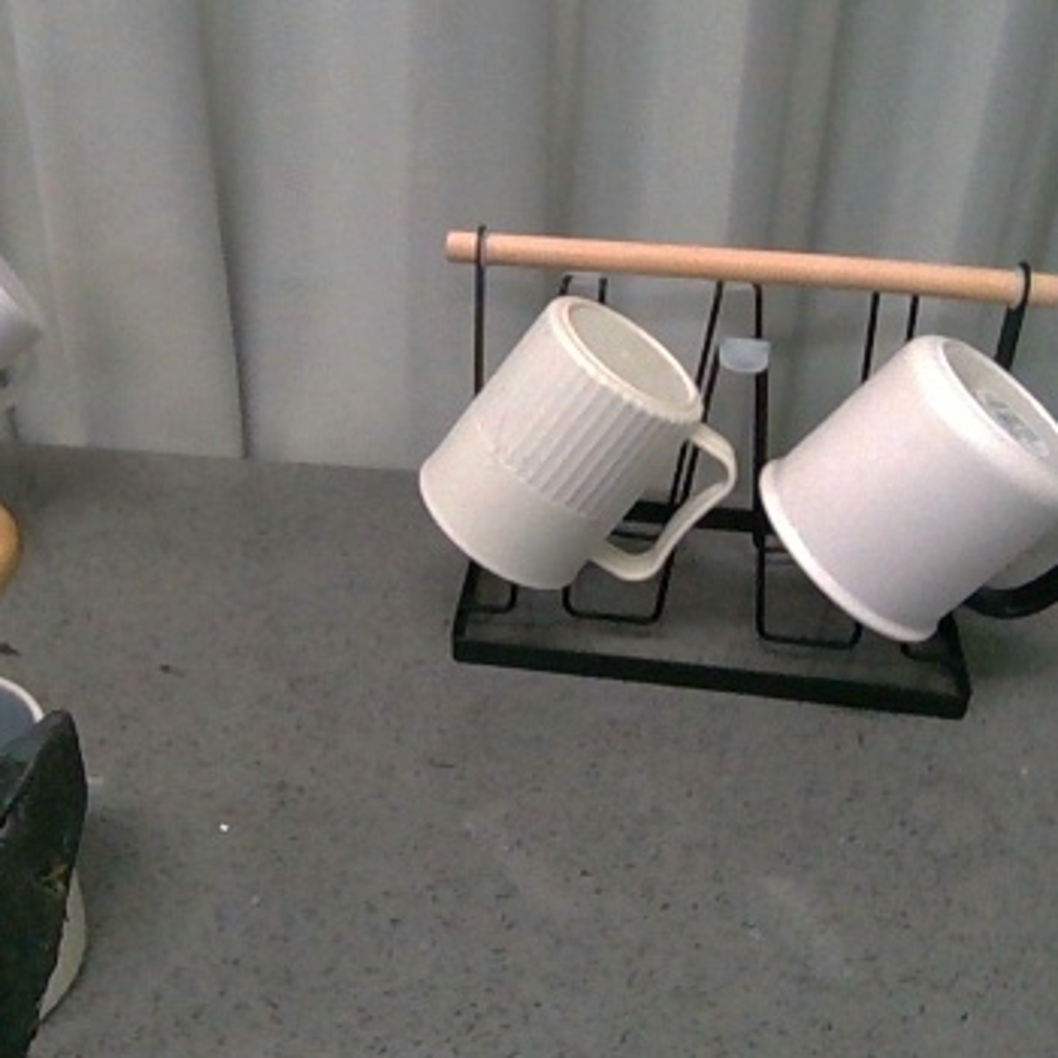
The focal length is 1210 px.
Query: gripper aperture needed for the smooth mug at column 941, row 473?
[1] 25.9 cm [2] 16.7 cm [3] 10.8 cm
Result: 3
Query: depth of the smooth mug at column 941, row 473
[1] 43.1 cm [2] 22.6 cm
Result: 1
